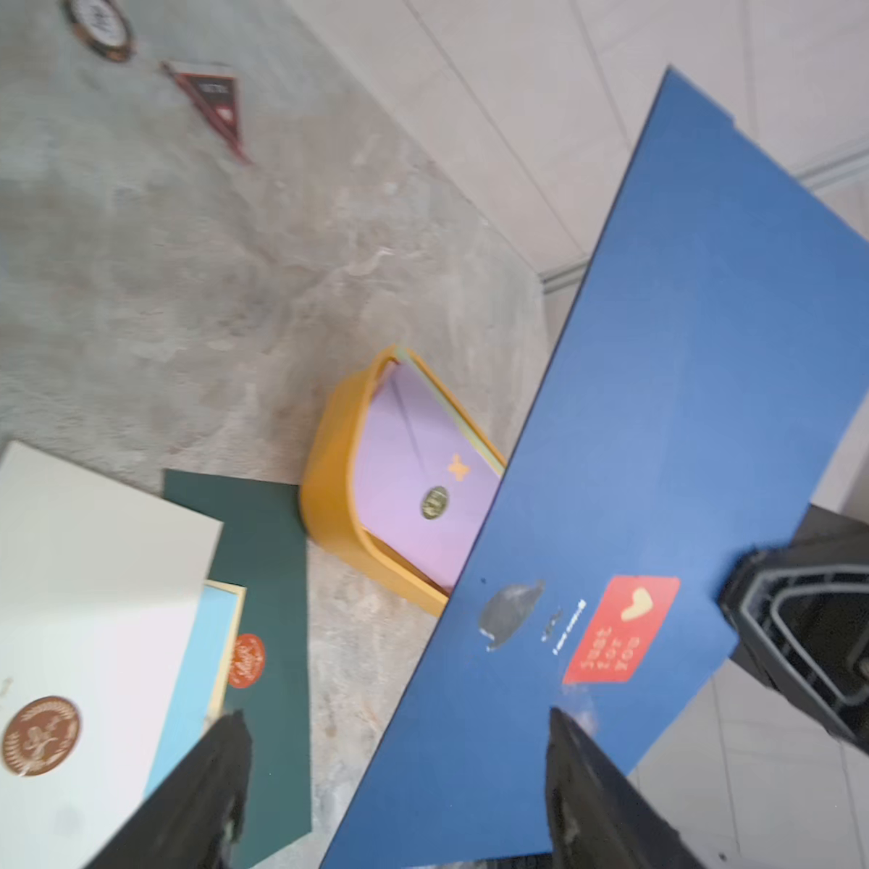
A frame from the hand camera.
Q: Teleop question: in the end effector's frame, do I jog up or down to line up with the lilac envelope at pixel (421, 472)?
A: down
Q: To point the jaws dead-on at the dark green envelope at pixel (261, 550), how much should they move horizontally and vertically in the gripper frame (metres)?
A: left 0.093; down 0.112
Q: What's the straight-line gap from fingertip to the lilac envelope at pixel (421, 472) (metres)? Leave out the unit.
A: 0.301
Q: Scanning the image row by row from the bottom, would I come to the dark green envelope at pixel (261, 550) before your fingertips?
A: no
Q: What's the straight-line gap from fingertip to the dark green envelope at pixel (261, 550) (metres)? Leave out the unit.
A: 0.244
